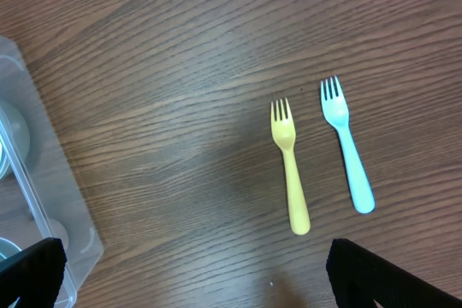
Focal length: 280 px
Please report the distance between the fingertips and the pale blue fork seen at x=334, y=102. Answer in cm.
27.0
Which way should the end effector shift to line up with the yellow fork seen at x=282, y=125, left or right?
right
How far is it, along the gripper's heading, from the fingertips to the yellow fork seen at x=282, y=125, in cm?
22.2
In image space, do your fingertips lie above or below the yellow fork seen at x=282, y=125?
below
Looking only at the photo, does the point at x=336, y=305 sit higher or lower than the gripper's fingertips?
lower
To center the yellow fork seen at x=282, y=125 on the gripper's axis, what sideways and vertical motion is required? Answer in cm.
right 10.0, down 2.9
